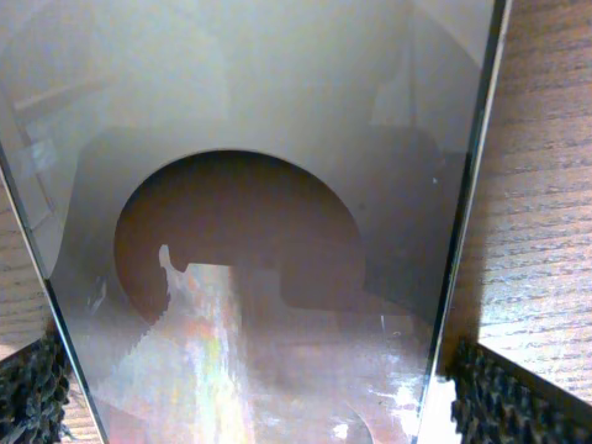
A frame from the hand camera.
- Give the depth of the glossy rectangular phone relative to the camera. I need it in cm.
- 7.0cm
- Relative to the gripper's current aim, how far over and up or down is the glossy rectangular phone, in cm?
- left: 0.5cm; up: 5.5cm
